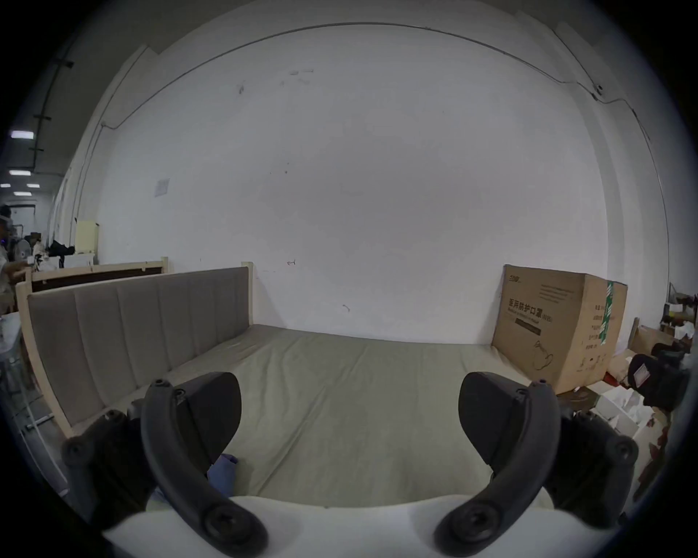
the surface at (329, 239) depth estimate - 110.5 centimetres
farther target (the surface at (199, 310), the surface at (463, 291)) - the surface at (463, 291)
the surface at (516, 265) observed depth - 100.6 centimetres
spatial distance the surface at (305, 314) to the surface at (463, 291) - 91.6 centimetres
